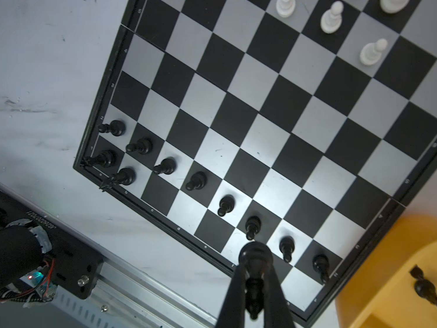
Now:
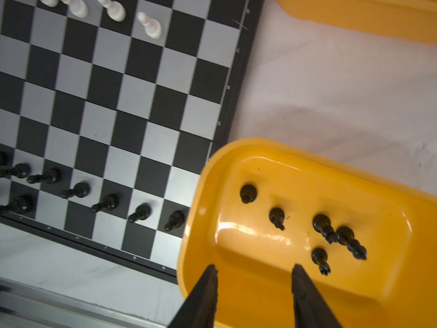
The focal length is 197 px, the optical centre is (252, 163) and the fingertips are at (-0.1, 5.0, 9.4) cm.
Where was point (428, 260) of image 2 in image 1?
out of view
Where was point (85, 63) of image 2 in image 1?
[271, 71]
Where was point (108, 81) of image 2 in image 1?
[291, 99]
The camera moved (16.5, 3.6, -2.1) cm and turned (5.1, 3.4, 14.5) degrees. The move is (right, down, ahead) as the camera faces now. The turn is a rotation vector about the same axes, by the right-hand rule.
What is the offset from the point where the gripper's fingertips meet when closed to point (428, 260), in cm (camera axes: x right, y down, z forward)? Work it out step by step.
Same point in image 1: out of view, so can't triangulate
Estimated depth: about 19.8 cm
Right of the camera: about 17.8 cm
Down from the camera: about 9.1 cm
Offset = (right, down, depth) - fingertips = (17.8, 9.1, 19.8) - (-0.1, 5.0, 9.4) = (17.9, 4.1, 10.4) cm
Between the fingers? no
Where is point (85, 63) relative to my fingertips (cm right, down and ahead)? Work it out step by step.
Same point in image 1: (271, 71)
Lens distortion: small
Corrected for the turn = (271, 71) rotated by (-5.1, -3.4, -14.5) degrees = (238, 91)
Disparity in x = 238 - 85 = 153 px
Pixels from centre = 238 - 252 = -14 px
Depth = (focal length * move right - pixels from centre * move ahead) / disparity = (197 * 16.5 - (-14) * (-2.1)) / 153 = (3250.5 - 29.4) / 153 = 3221.1 / 153 = 21.1 cm
Right of the camera: about -18.0 cm
Down from the camera: about -10.0 cm
Offset = (right, down, depth) - fingertips = (-18.0, -10.0, 21.1) - (-0.1, 5.0, 9.4) = (-17.9, -15.0, 11.7) cm
Between the fingers? no
